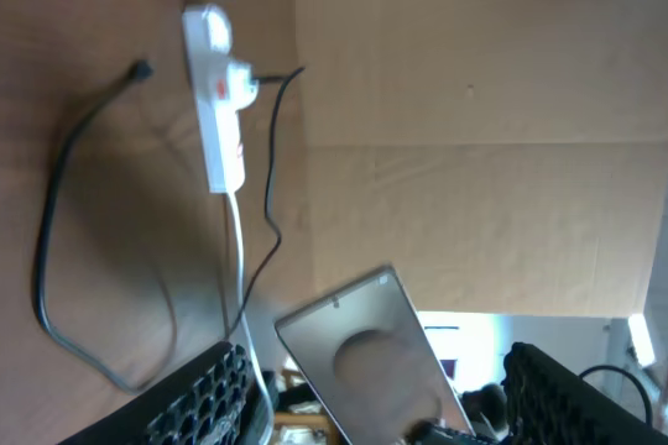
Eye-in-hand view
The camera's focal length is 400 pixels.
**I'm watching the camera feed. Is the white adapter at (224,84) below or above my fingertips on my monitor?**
In the photo, the white adapter at (224,84) is above the fingertips.

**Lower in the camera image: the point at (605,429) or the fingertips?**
The point at (605,429) is lower in the camera image.

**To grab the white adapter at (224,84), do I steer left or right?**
The white adapter at (224,84)? left.

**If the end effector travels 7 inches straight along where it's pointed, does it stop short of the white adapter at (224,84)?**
Yes.

